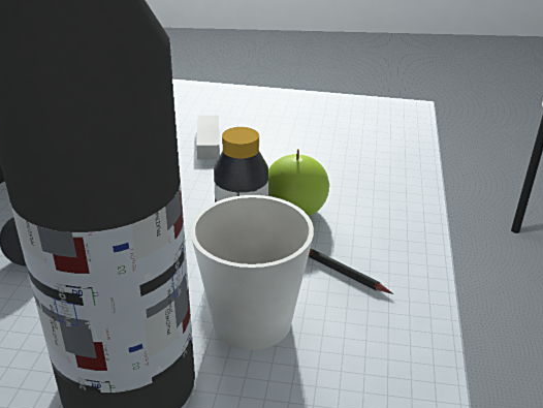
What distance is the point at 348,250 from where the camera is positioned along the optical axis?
1.834 ft

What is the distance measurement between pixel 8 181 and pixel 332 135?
46.8 centimetres

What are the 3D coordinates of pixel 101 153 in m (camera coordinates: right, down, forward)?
(-0.076, -0.023, 0.294)

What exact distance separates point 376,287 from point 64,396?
24.3 cm

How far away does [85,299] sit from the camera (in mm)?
338

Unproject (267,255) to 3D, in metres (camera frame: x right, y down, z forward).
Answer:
(-0.003, 0.039, 0.487)

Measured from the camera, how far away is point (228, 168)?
520mm

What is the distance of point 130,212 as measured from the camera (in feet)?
1.041

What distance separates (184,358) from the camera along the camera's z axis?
1.323 feet

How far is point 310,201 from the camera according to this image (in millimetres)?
569

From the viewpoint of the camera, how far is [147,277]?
344 mm

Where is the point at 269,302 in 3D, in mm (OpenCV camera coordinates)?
(-1, 65, 428)

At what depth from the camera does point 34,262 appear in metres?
0.338

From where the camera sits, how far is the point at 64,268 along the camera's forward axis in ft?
1.077
